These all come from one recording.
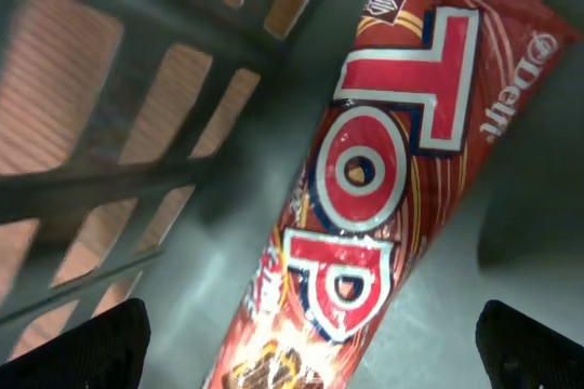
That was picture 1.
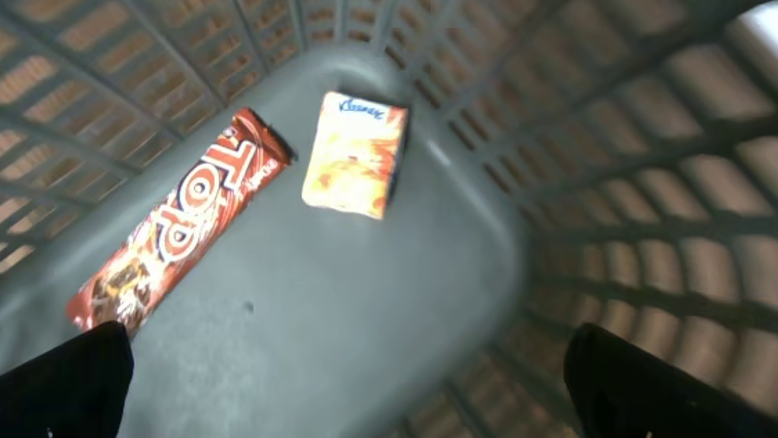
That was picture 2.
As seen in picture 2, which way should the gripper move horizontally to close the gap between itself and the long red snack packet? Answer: left
